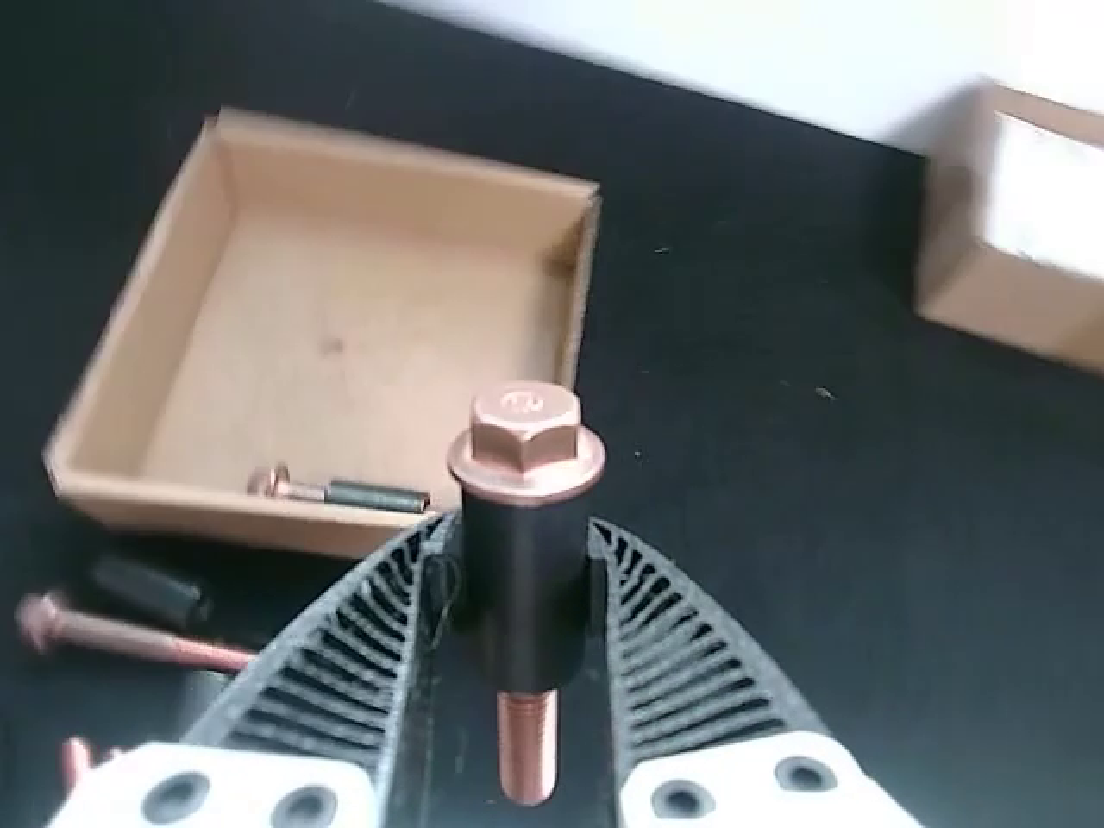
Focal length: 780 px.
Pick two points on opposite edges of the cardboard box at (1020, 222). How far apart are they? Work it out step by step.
Physical span ≈ 12.1 cm
Edges: (1008, 343), (1033, 96)
Span in pixels = √((1033 − 1008)² + (343 − 96)²) = 248 px
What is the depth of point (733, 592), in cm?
29.4
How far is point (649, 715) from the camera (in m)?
0.087
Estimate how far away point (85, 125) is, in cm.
38.3
